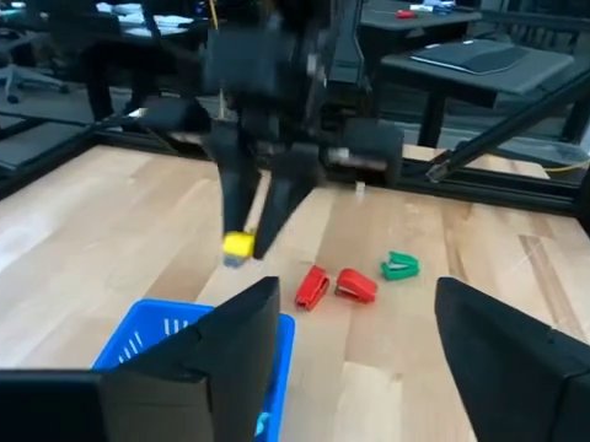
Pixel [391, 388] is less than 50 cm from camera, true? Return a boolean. true
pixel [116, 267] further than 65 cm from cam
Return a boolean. false
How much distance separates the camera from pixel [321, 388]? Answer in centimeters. Roughly 29.9 cm.
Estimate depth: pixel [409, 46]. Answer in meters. It's about 1.063 m away.
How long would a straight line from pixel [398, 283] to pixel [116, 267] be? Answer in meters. I get 0.283 m.
